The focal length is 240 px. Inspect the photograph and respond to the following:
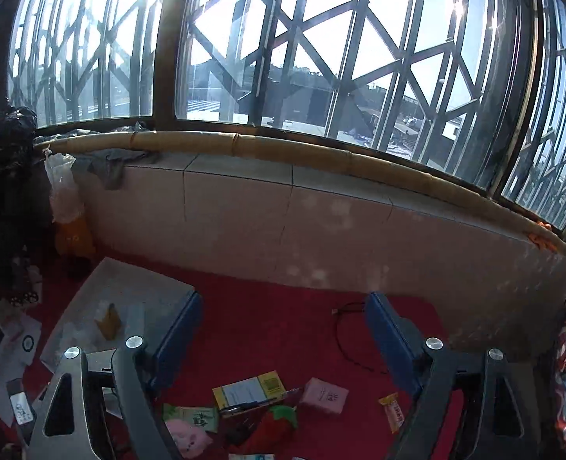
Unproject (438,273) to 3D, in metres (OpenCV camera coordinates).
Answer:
(0.405, 0.113, 0.530)

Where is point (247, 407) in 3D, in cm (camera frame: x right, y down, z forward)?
(-5.6, 28.2, 30.5)

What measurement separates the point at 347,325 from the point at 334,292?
96 mm

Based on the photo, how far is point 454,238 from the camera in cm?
46.3

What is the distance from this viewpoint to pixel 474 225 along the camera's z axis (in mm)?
445

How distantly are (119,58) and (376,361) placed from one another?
0.95m

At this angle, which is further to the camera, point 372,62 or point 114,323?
point 372,62

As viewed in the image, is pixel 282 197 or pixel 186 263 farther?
pixel 186 263

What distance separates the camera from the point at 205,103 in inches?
18.73

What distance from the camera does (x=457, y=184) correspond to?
1.471ft

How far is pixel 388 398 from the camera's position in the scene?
337 mm

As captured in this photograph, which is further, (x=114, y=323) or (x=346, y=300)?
(x=346, y=300)

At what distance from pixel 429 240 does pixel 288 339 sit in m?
0.37

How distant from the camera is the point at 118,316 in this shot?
373 millimetres

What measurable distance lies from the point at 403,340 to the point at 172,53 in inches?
22.96

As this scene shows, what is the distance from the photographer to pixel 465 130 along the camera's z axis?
1.697 ft

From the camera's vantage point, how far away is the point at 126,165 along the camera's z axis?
1.282 ft

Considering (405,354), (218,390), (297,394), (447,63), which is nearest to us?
(405,354)

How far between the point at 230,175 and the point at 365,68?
16.34 inches

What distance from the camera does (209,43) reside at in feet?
1.31

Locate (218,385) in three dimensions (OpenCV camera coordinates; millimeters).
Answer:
(-113, 270, 347)

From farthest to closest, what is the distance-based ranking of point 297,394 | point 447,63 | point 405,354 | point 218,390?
point 447,63 → point 297,394 → point 218,390 → point 405,354

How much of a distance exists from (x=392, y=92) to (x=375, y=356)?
619 mm
